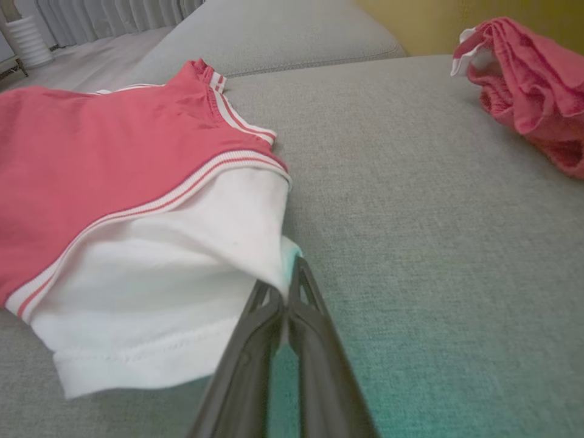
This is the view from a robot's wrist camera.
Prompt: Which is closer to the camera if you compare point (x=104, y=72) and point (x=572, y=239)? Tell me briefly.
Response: Looks like point (x=572, y=239).

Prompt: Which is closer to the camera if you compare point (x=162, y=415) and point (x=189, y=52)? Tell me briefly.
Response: Looks like point (x=162, y=415).

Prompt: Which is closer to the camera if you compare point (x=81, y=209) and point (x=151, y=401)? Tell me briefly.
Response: Looks like point (x=151, y=401).

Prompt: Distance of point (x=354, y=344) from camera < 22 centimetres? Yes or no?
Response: yes

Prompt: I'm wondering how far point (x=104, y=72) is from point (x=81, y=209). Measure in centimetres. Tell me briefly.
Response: approx 243.9 centimetres

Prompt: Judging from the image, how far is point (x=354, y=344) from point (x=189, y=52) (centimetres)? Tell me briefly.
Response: Best guess: 63.7 centimetres.

